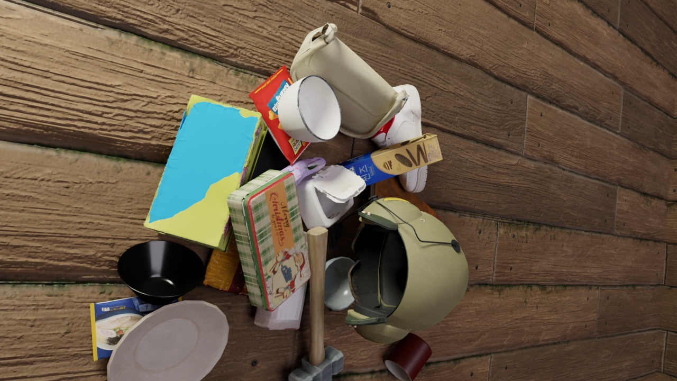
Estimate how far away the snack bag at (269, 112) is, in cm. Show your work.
Edges: (266, 79), (305, 149)
Physical span ~ 14.5 cm
Span in the image = sqrt((305 - 266)**2 + (149 - 79)**2) = 80 px
Focal length ~ 490 px
Distance = focal length * physical span / span in the image = 490 * 14.5 / 80 = 88.8 cm
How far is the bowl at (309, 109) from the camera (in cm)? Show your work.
Edges: (309, 75), (309, 142)
Physical span ~ 11.6 cm
Span in the image = 142 - 75 = 67 px
Distance = focal length * physical span / span in the image = 490 * 11.6 / 67 = 84.8 cm
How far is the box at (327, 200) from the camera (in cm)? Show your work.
Edges: (304, 225), (355, 173)
Physical span ~ 13.6 cm
Span in the image = sqrt((355 - 304)**2 + (225 - 173)**2) = 73 px
Distance = focal length * physical span / span in the image = 490 * 13.6 / 73 = 91.3 cm
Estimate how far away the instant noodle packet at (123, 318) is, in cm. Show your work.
Edges: (89, 306), (160, 306)
Physical span ~ 10.9 cm
Span in the image = 160 - 89 = 71 px
Distance = focal length * physical span / span in the image = 490 * 10.9 / 71 = 75.2 cm
